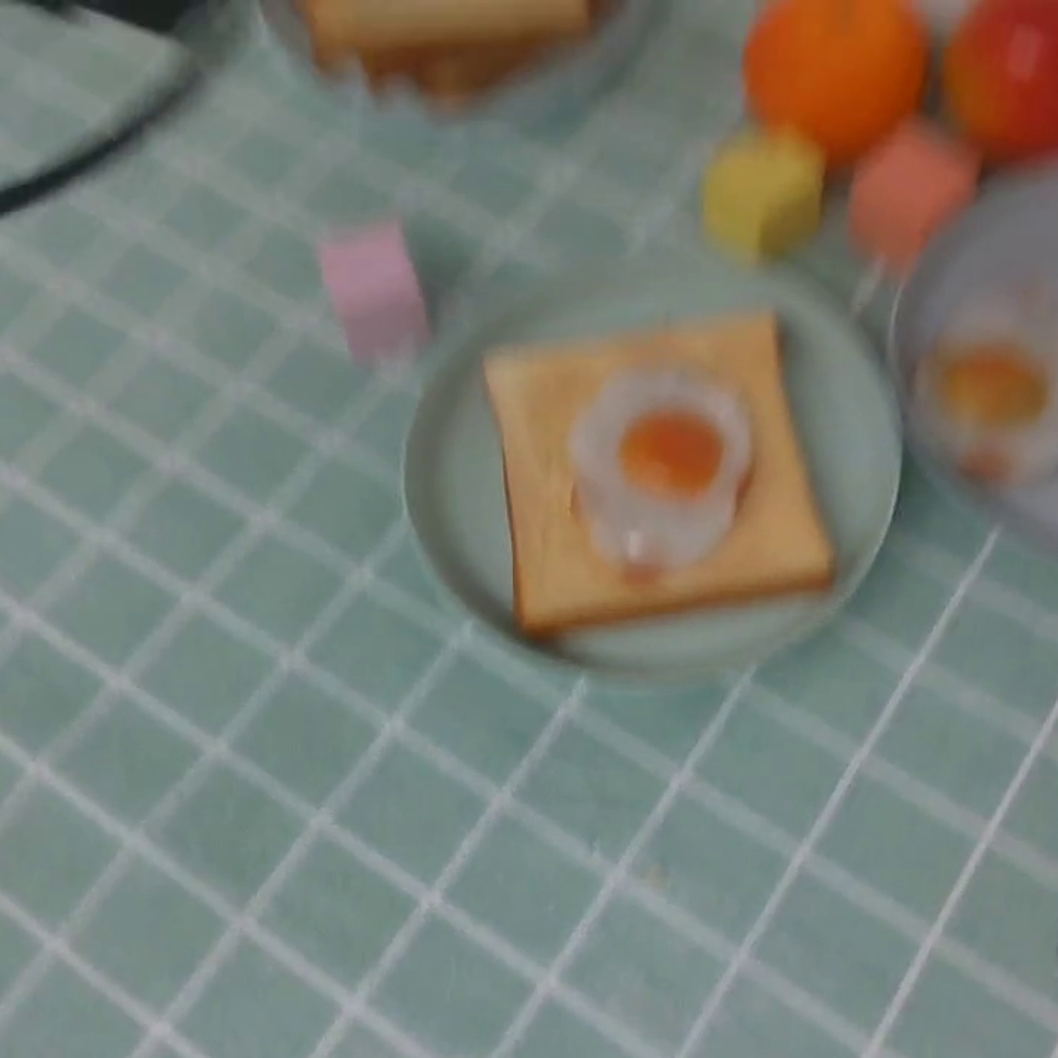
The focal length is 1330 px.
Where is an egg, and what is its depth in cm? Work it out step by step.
Position in the image: (661, 428)
Opposite edges: (573, 468), (750, 468)
Span in the image = 750 - 573 = 177 px
Actual span ≈ 6.4 cm
Distance = focal length * actual span / span in the image = 1330 * 6.4 / 177 = 48.1 cm
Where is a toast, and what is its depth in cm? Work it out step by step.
Position in the image: (773, 560)
Opposite edges: (505, 496), (802, 451)
Span in the image = sqrt((802 - 505)^2 + (496 - 451)^2) = 300 px
Actual span ≈ 11.1 cm
Distance = focal length * actual span / span in the image = 1330 * 11.1 / 300 = 49.2 cm
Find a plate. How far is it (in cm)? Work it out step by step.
Position in the image: (648, 291)
Opposite edges: (422, 551), (888, 390)
Span in the image = sqrt((888 - 422)^2 + (551 - 390)^2) = 493 px
Actual span ≈ 18.7 cm
Distance = focal length * actual span / span in the image = 1330 * 18.7 / 493 = 50.4 cm
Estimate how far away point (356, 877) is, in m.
0.459
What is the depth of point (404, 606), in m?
0.508
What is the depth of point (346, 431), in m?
0.550
